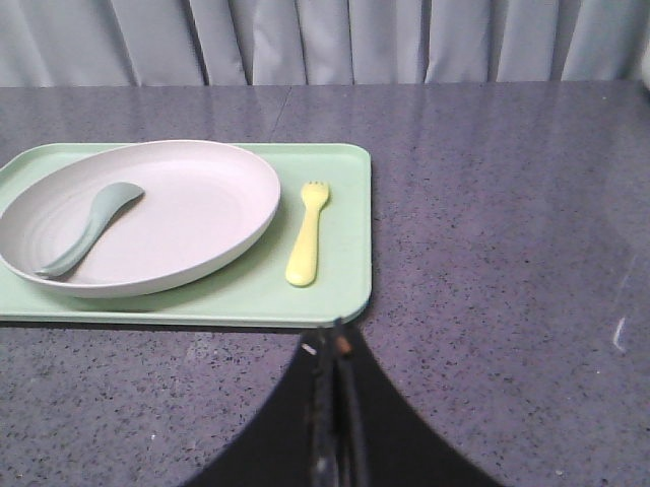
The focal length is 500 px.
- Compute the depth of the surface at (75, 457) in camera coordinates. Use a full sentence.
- The surface at (75, 457) lies at roughly 26.7 cm from the camera.
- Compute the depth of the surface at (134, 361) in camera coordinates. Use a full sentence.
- The surface at (134, 361) lies at roughly 31.8 cm from the camera.
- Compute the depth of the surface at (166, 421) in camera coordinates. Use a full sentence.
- The surface at (166, 421) lies at roughly 28.1 cm from the camera.
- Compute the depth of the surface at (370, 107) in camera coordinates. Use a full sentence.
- The surface at (370, 107) lies at roughly 65.4 cm from the camera.
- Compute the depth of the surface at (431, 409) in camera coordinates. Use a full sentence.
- The surface at (431, 409) lies at roughly 28.1 cm from the camera.
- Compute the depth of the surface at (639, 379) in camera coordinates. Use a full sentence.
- The surface at (639, 379) lies at roughly 29.2 cm from the camera.
